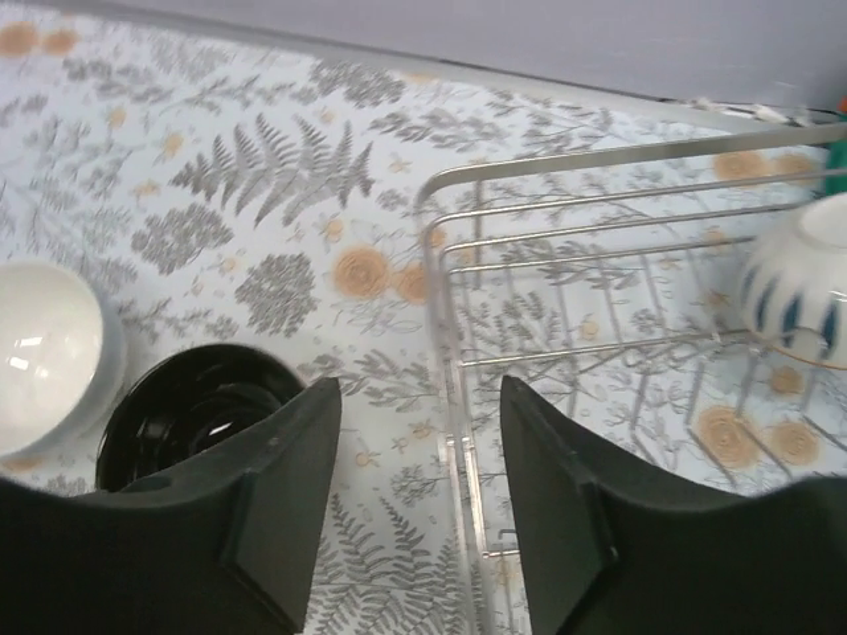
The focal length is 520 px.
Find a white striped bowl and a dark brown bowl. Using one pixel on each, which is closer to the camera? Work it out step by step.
White striped bowl: pixel (797, 285), depth ~ 25.8 cm
Dark brown bowl: pixel (195, 404), depth ~ 28.9 cm
Depths: 25.8 < 28.9
Closer: white striped bowl
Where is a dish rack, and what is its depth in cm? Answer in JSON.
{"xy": [581, 253], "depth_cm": 36.6}
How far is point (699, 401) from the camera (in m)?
0.33
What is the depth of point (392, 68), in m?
0.43
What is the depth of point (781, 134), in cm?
26.3
